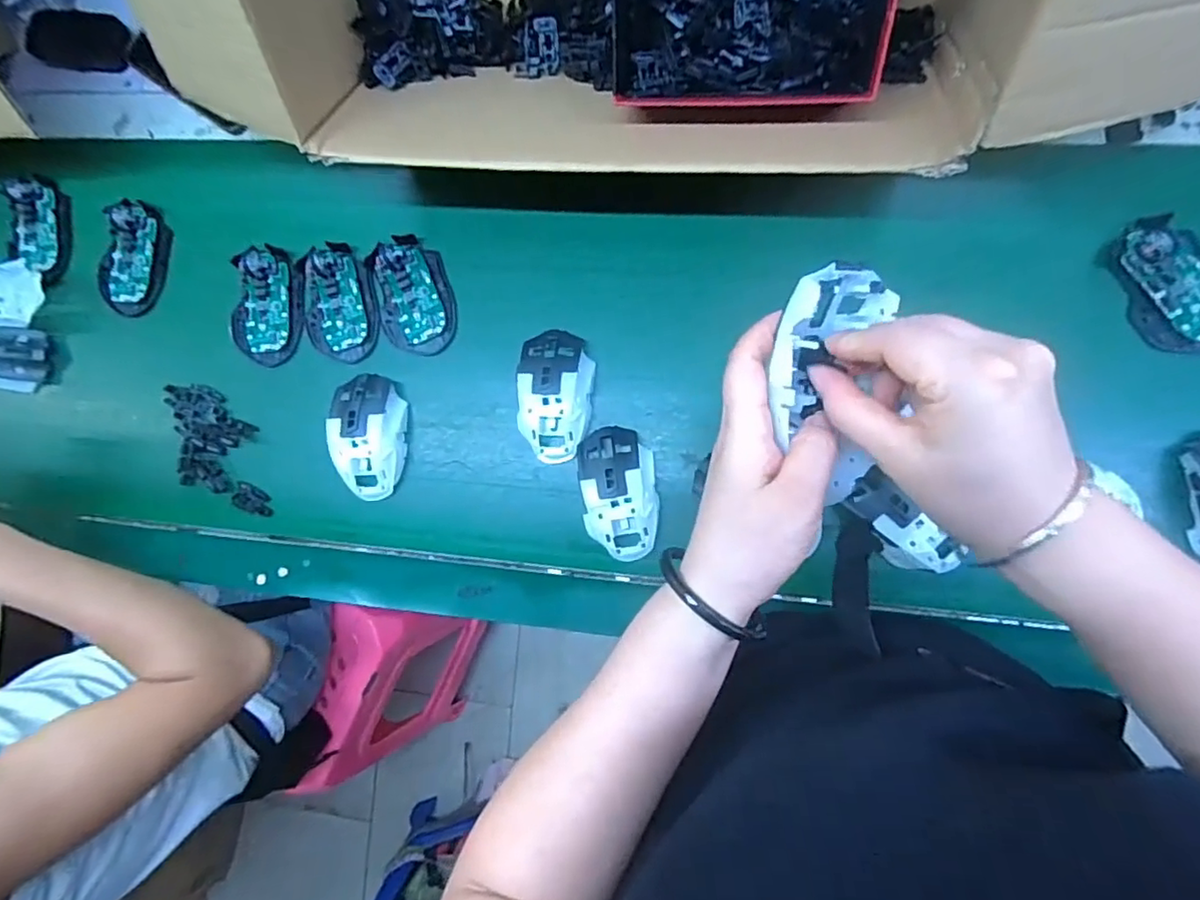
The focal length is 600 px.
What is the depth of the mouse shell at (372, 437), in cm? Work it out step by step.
Opposite edges: (367, 373), (367, 502)
True size ≈ 12.0 cm
Apparent size = 502 - 373 = 129 px
Distance = focal length × true size / apparent size = 600 × 12.0 / 129 = 55.8 cm
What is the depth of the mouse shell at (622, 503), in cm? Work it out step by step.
Opposite edges: (611, 426), (627, 563)
True size ≈ 12.0 cm
Apparent size = √((627 - 611)² + (563 - 426)²) = 138 px
Distance = focal length × true size / apparent size = 600 × 12.0 / 138 = 52.2 cm
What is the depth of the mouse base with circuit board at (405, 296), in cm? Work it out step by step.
Opposite edges: (399, 235), (429, 356)
True size ≈ 11.9 cm
Apparent size = √((429 - 399)² + (356 - 235)²) = 125 px
Distance = focal length × true size / apparent size = 600 × 11.9 / 125 = 57.1 cm
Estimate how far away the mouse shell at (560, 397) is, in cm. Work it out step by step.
Opposite edges: (555, 330), (555, 464)
True size ≈ 12.1 cm
Apparent size = 464 - 330 = 134 px
Distance = focal length × true size / apparent size = 600 × 12.1 / 134 = 54.2 cm
